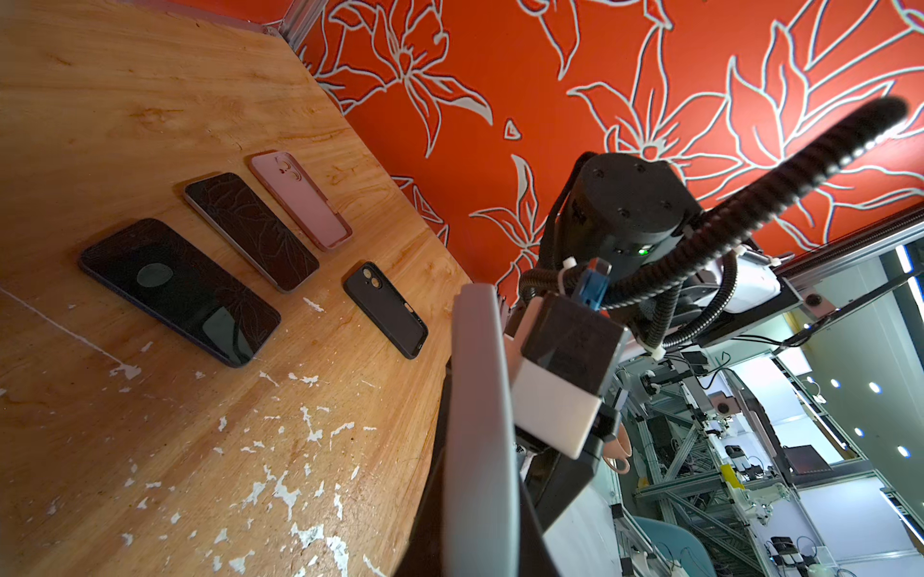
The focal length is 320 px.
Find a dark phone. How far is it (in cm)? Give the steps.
Position in the image: (370, 289)
Edge pixels: (355, 272), (421, 346)
Size in the image = √((421 − 355)² + (346 − 272)²) = 99 px
Real size ≈ 15.1 cm
Depth = focal length × real size / size in the image = 320 × 15.1 / 99 = 48.8 cm
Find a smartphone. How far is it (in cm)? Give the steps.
Position in the image: (146, 263)
Edge pixels: (158, 320), (204, 254)
Size in the image = √((204 − 158)² + (320 − 254)²) = 80 px
Real size ≈ 7.0 cm
Depth = focal length × real size / size in the image = 320 × 7.0 / 80 = 28.0 cm
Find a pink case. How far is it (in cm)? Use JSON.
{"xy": [277, 169], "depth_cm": 45.9}
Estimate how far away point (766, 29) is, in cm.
54.4
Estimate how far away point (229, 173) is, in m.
0.391
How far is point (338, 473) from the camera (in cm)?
33.6
